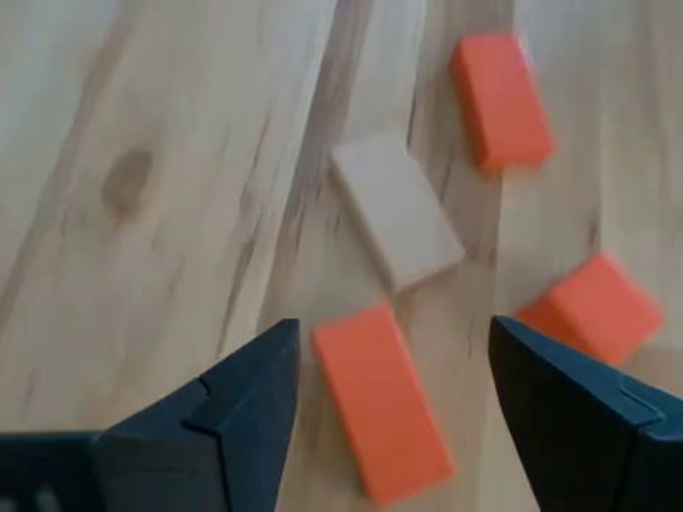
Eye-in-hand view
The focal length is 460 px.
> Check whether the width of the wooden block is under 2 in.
Yes
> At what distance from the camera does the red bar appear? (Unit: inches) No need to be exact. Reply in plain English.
About 6 in.
